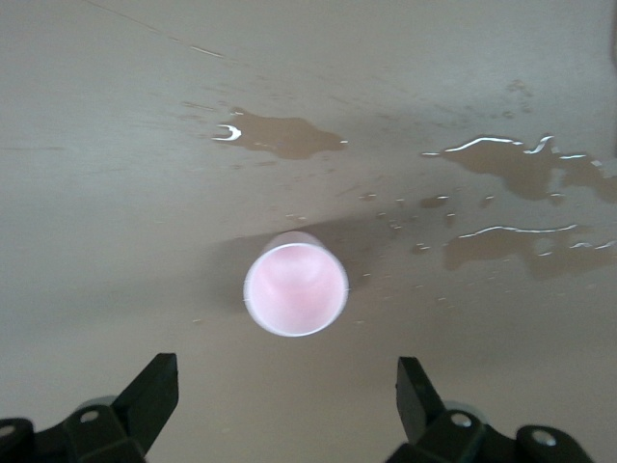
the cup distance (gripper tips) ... 8.1 inches
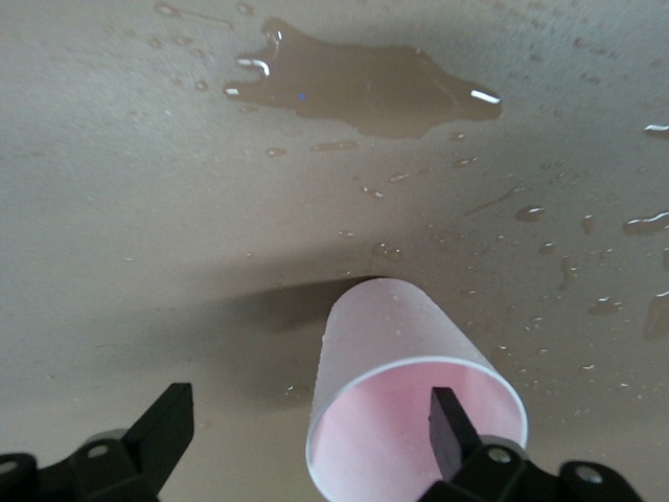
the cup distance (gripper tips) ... 2.0 inches
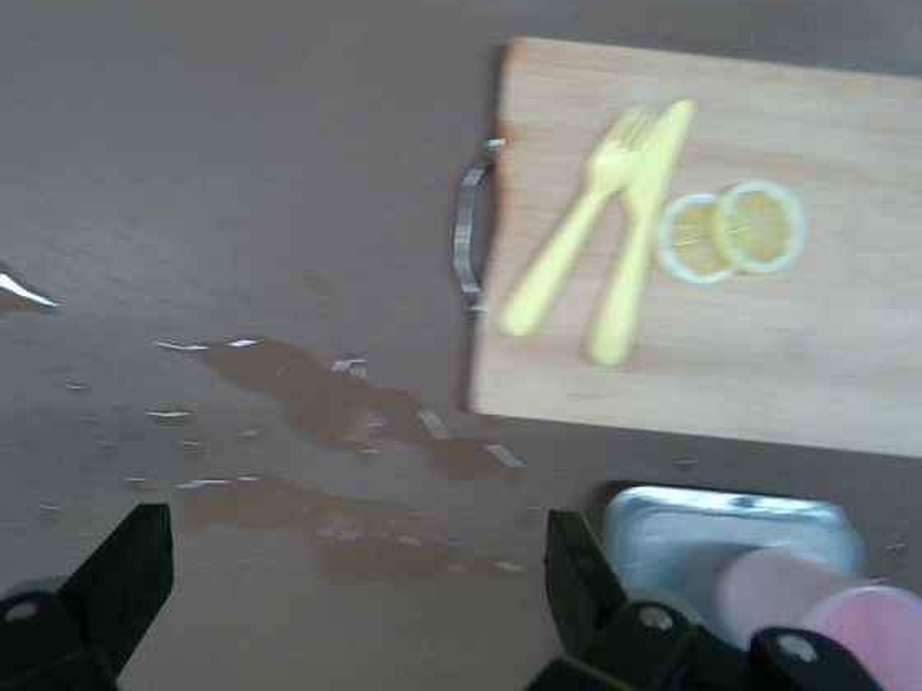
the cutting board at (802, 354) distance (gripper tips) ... 14.1 inches
